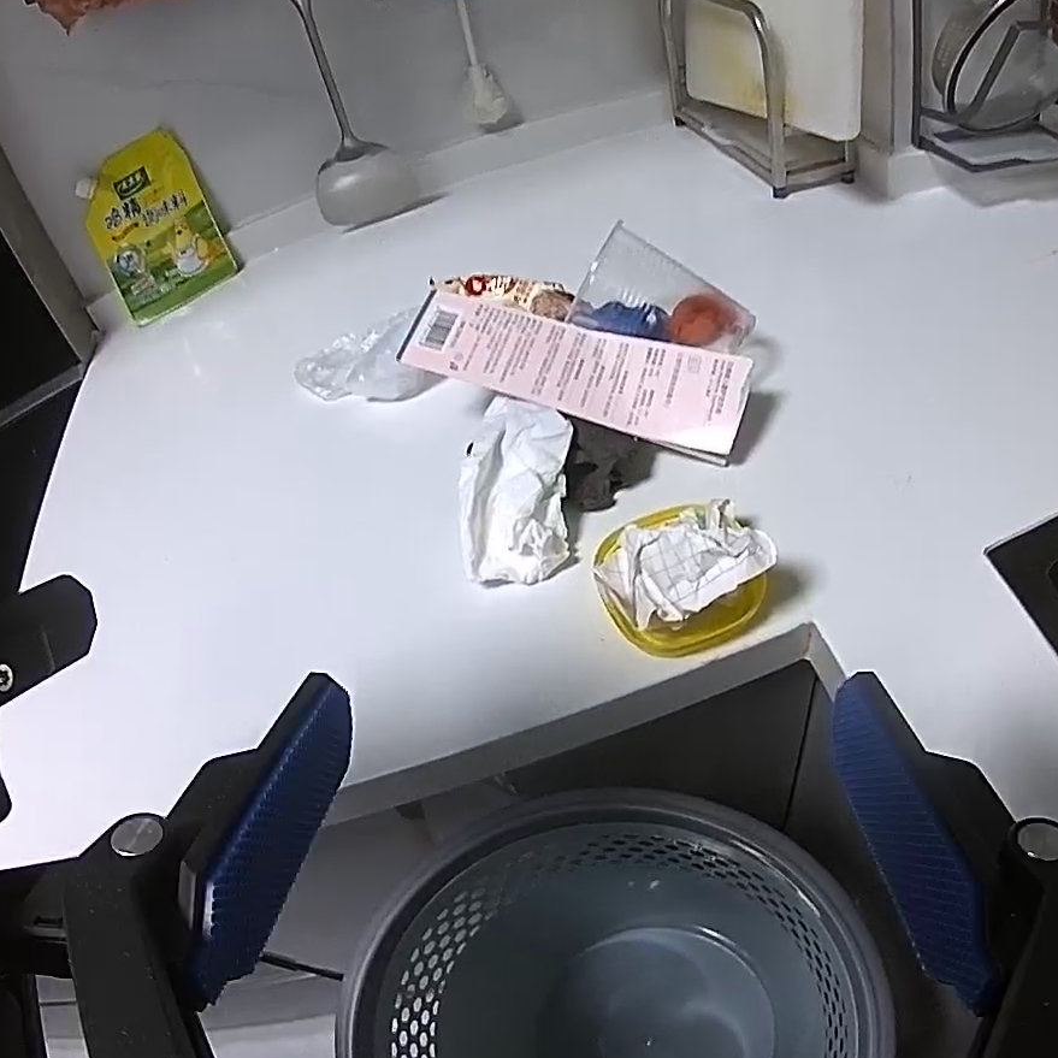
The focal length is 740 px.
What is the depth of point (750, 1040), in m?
0.45
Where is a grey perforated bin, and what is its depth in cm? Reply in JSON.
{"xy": [618, 1022], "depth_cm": 47.9}
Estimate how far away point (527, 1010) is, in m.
0.47
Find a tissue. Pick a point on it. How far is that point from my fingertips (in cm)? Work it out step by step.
Where the fingertips would meet: pixel (597, 712), depth ≈ 12.9 cm
Tissue: pixel (510, 473), depth ≈ 36.7 cm
Ahead = object depth - fingertip depth = 36.7 - 12.9 = 23.8 cm
Right of the fingertips ≈ -4.1 cm
Down from the fingertips ≈ -5.4 cm
Distance = √(ahead² + right² + down²) = √(23.8² + (-4.1)² + (-5.4)²) = 24.7 cm
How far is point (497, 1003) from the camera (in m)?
0.43
